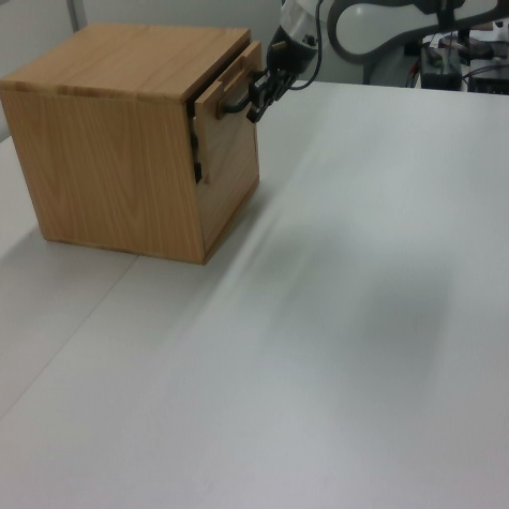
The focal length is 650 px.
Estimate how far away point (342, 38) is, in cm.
90.6
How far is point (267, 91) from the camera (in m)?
1.129
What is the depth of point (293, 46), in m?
1.044
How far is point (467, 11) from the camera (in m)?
0.848
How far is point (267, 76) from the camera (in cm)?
108.5
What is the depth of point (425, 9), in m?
0.860
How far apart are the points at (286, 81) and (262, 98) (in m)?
0.055
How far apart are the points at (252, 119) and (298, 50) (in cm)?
16.5
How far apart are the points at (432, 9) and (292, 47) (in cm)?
25.2
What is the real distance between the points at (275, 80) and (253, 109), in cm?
7.6
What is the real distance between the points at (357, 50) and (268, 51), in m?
0.211
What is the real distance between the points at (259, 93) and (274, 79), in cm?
3.7
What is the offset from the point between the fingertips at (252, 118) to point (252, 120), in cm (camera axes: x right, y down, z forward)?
0.0, 0.6, -1.0
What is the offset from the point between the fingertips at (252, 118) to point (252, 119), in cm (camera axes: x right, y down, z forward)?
0.0, 0.6, -1.7
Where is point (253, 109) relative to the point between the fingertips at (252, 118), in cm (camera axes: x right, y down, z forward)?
0.2, -0.9, -2.9
